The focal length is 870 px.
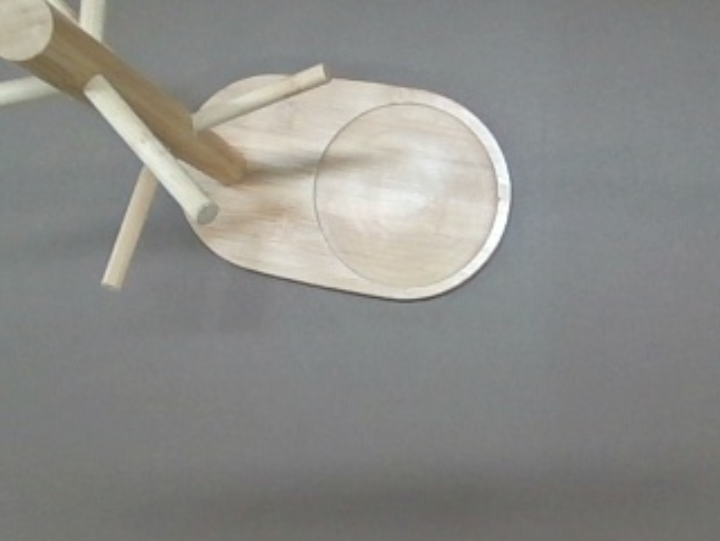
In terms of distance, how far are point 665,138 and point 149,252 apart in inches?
13.64

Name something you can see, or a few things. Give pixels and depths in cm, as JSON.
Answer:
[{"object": "rack", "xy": [272, 162], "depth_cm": 57.8}]

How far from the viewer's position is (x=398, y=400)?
56.9 centimetres

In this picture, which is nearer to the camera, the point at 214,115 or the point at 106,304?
the point at 214,115

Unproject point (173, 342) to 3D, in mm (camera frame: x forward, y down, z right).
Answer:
(586, 49, -122)

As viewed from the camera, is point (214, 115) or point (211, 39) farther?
point (211, 39)

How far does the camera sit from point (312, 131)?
0.58 m

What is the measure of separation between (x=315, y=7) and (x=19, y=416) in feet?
1.09

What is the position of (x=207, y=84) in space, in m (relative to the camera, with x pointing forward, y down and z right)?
(0.591, -0.120, -0.098)

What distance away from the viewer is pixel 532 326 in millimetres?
563

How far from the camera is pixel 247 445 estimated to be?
577mm

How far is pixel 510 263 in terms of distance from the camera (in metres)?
0.57

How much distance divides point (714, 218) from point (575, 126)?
0.11 metres

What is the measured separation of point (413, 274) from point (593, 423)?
15.3 centimetres

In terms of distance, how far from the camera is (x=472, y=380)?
56.5 centimetres

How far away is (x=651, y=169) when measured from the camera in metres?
0.56

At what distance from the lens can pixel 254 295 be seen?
0.58m
